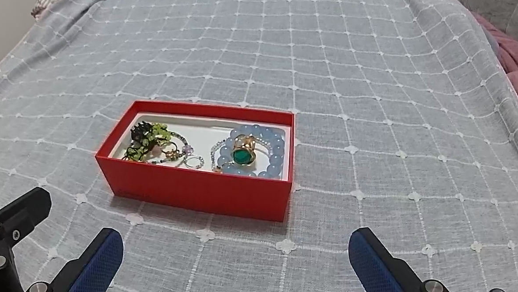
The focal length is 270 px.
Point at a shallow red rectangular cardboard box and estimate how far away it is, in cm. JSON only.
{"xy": [201, 194], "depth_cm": 23.5}
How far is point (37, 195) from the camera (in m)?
0.120
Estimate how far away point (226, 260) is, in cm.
21.4
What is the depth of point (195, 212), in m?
0.253
